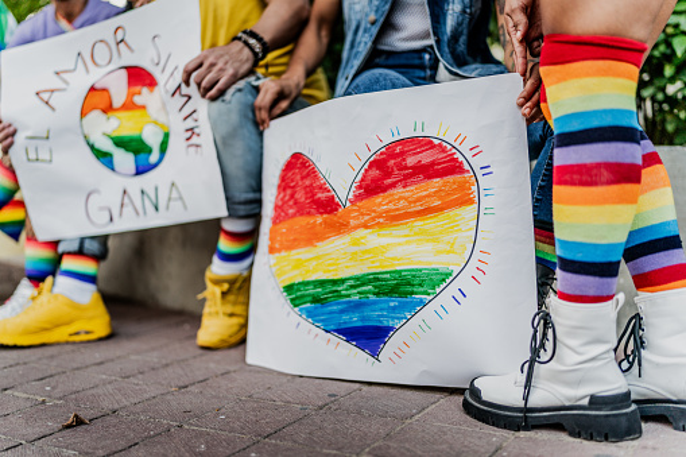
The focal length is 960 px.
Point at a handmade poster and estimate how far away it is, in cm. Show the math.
Position in the image: (398, 237)
Opposite edges: (325, 375), (481, 78)
Size in the image = √((481 - 325)² + (375 - 78)²) = 335 px
Physical size ≈ 49.1 cm
Distance = focal length × physical size / size in the image = 960 × 49.1 / 335 = 140.7 cm
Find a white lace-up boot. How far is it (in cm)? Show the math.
Position in the image: (564, 378)
Opposite edges: (476, 418), (613, 355)
Size in the image = √((613 - 476)² + (418 - 355)²) = 151 px
Physical size ≈ 19.1 cm
Distance = focal length × physical size / size in the image = 960 × 19.1 / 151 = 121.4 cm
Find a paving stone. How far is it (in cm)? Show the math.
Position in the image: (251, 417)
Opposite edges: (192, 422), (309, 413)
Size in the image = √((309 - 192)² + (422 - 413)²) = 117 px
Physical size ≈ 16.1 cm
Distance = focal length × physical size / size in the image = 960 × 16.1 / 117 = 132.1 cm
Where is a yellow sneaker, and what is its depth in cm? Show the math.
Position in the image: (224, 310)
Opposite edges: (217, 348), (231, 275)
Size in the image = √((231 - 217)² + (348 - 275)²) = 74 px
Physical size ≈ 13.6 cm
Distance = focal length × physical size / size in the image = 960 × 13.6 / 74 = 176.4 cm
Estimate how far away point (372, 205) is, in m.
1.435
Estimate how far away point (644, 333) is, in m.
1.273
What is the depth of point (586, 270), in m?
1.193
